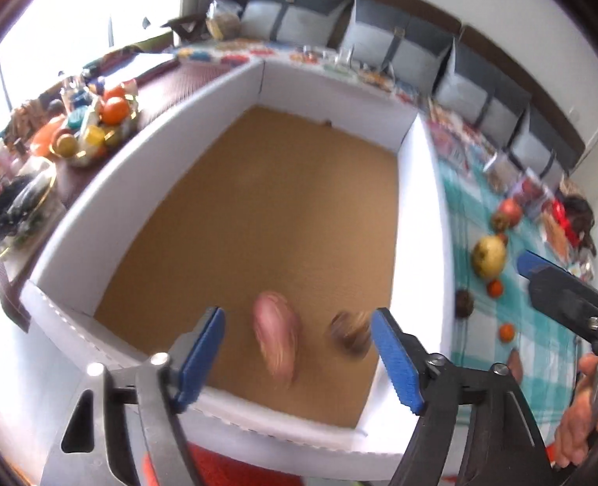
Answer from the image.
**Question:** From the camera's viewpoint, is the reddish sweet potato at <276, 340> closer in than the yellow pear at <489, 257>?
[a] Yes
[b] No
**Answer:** [a] Yes

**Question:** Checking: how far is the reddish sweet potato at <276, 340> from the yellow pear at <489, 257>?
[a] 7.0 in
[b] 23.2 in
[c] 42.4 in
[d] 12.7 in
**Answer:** [d] 12.7 in

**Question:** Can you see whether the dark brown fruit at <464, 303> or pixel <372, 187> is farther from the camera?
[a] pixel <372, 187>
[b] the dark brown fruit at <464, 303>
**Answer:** [a] pixel <372, 187>

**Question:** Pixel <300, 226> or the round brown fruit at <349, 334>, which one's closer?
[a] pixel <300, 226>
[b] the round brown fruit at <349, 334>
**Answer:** [b] the round brown fruit at <349, 334>

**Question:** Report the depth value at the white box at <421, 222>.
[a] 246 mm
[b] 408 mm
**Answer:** [a] 246 mm

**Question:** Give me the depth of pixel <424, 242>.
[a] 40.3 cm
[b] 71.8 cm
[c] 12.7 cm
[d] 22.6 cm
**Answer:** [d] 22.6 cm

